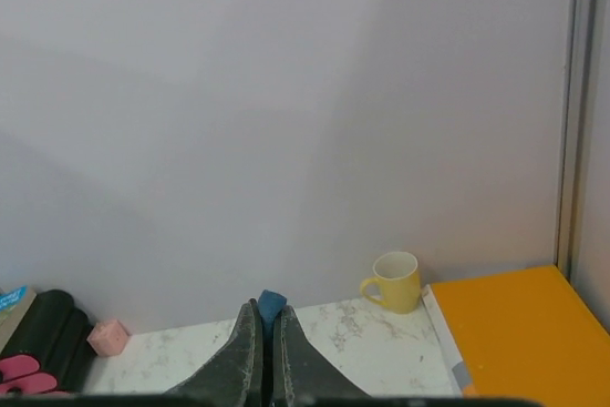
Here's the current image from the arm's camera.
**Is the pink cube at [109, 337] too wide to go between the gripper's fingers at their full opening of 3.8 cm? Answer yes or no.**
yes

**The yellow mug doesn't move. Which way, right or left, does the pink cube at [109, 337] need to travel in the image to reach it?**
right

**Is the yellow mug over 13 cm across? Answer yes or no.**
no

